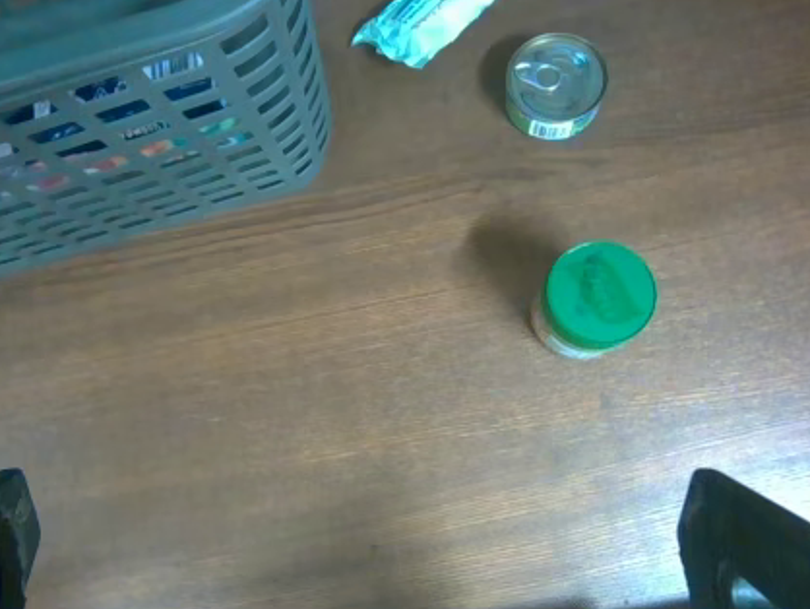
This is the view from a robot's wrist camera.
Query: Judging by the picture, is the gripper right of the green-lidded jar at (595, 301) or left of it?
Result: left
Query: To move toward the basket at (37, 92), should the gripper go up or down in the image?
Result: up
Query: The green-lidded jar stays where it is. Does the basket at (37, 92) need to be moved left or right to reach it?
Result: right
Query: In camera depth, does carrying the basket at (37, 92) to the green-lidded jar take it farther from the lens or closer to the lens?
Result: farther
